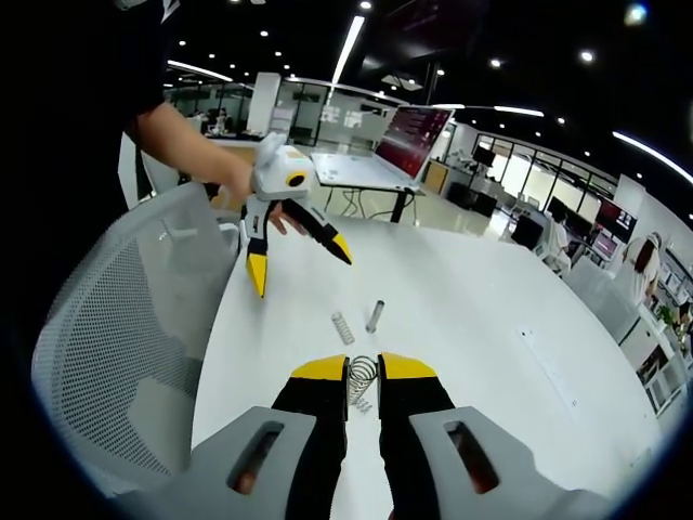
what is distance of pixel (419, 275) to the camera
504 millimeters
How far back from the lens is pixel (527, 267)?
736 millimeters
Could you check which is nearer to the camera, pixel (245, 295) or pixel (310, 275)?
Pixel (245, 295)
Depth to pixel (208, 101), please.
3626 millimeters
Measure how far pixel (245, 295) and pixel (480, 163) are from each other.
5399 millimeters
